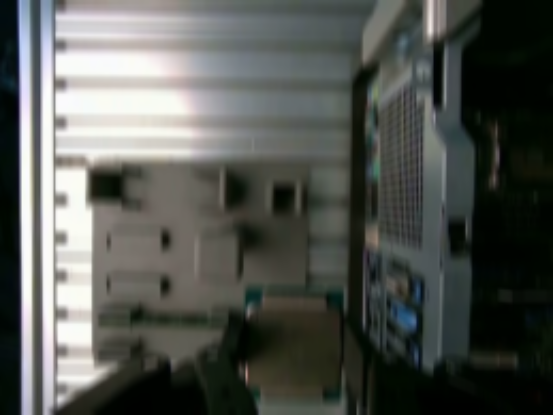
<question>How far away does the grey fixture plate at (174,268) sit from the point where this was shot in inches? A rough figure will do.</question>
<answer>about 14 in</answer>
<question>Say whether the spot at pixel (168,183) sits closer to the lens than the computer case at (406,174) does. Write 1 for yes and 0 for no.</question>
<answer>0</answer>
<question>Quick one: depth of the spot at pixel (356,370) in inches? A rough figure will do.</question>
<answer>about 5 in</answer>
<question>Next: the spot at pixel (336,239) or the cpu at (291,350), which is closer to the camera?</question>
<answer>the cpu at (291,350)</answer>
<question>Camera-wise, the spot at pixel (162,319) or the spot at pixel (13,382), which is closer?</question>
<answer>the spot at pixel (162,319)</answer>
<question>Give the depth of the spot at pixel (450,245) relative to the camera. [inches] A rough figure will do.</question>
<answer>about 7 in</answer>
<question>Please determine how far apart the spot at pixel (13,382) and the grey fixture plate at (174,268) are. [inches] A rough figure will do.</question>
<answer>about 51 in</answer>
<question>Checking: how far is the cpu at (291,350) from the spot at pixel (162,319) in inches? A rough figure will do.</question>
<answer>about 9 in</answer>
